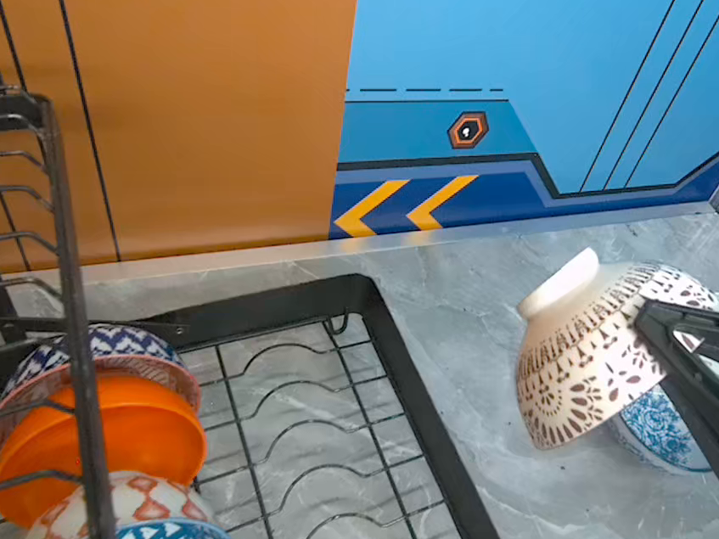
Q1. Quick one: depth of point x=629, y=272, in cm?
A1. 25.1 centimetres

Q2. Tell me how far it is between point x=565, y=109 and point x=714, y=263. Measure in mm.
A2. 282 millimetres

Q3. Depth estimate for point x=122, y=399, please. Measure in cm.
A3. 34.1 centimetres

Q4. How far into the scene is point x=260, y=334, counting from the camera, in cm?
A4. 48.7 centimetres

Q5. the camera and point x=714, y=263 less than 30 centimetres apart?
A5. nope

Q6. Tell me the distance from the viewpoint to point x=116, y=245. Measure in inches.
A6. 22.3 inches

